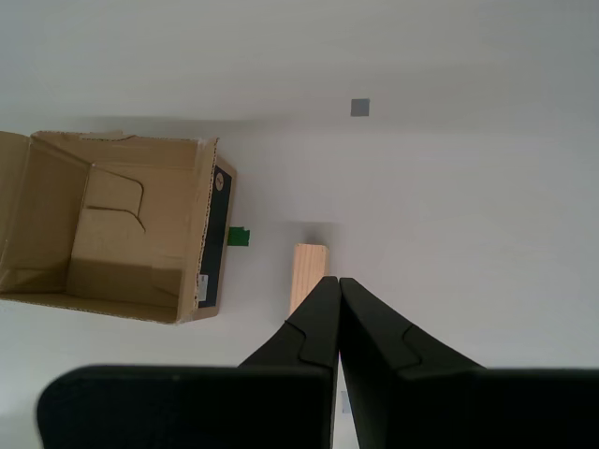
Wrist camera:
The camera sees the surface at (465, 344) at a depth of 42.4 centimetres.
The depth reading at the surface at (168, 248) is 49.7 centimetres.
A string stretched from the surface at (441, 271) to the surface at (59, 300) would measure 46.9 centimetres.
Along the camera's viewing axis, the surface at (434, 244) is 44.5 centimetres out.
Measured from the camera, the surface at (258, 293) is 47.2 centimetres away.
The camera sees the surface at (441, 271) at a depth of 43.9 centimetres.
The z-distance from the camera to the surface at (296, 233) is 47.4 centimetres.
